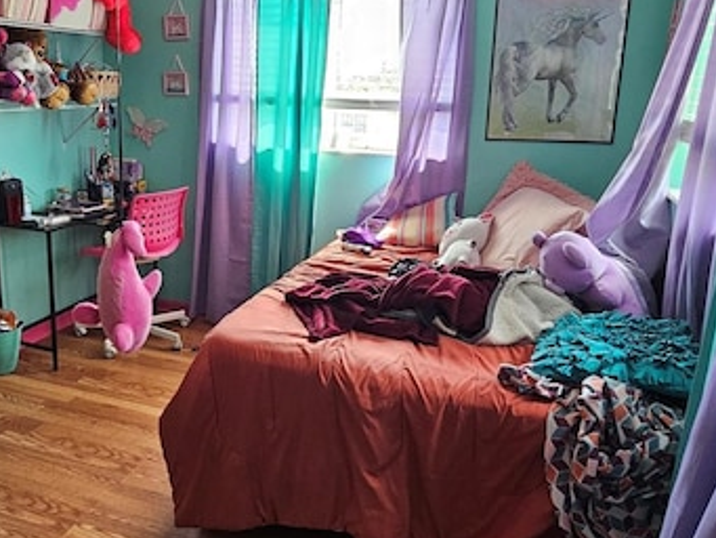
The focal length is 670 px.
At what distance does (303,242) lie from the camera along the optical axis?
3.91 meters

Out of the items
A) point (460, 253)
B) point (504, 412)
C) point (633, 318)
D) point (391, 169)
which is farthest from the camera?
point (391, 169)

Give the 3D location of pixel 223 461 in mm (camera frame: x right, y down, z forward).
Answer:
(-433, 609, 2098)

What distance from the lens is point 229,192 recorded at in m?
3.96

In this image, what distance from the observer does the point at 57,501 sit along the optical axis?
2.27m

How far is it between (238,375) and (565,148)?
2362 millimetres

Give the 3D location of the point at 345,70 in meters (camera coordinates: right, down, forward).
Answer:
(-0.09, -1.14, 3.88)

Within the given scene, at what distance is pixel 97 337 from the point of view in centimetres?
376

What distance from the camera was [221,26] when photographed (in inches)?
148

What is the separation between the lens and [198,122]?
13.1 feet

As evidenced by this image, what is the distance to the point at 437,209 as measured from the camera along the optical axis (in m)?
3.69

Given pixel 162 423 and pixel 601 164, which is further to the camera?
pixel 601 164

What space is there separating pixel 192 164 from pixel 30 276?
119 cm

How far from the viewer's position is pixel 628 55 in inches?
139

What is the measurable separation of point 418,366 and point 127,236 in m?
1.43

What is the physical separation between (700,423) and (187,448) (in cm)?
140

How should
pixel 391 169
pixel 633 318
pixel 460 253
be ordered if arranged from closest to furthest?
pixel 633 318, pixel 460 253, pixel 391 169

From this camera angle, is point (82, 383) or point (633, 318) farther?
point (82, 383)

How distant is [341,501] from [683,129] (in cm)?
197

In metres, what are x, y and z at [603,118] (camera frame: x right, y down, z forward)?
(1.20, -0.76, 3.62)

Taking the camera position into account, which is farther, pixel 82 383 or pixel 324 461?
pixel 82 383

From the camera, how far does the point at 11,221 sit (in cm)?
321

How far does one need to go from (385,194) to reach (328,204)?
0.38m
